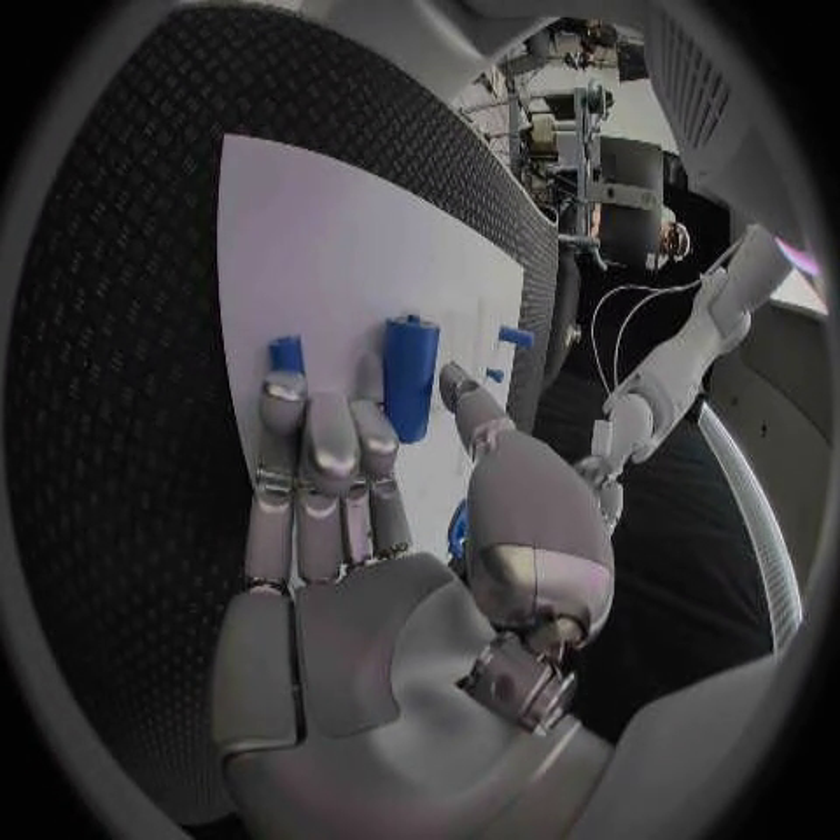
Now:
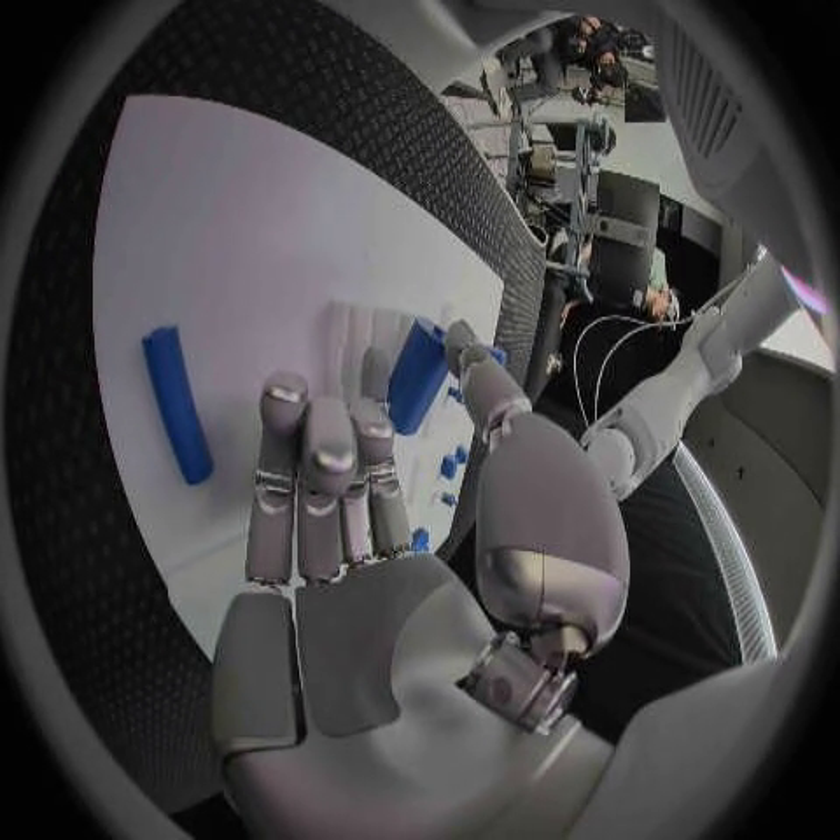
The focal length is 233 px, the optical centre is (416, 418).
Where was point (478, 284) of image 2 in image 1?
[502, 274]
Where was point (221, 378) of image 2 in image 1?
[320, 378]
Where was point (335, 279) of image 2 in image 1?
[399, 289]
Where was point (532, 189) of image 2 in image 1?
[536, 164]
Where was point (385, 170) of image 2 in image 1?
[425, 191]
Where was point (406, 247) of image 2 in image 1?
[447, 254]
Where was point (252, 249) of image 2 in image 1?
[339, 271]
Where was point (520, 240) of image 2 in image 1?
[533, 224]
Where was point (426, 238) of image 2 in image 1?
[460, 244]
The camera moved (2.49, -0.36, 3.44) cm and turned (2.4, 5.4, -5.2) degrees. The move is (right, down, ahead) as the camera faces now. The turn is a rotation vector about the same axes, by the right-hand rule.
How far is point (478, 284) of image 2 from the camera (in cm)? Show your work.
Match in image 1: (502, 274)
Lens distortion: too large to triangulate
Depth ≈ 24.5 cm
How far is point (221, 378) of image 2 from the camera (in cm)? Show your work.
Match in image 1: (320, 378)
Lens distortion: too large to triangulate
Depth ≈ 8.1 cm
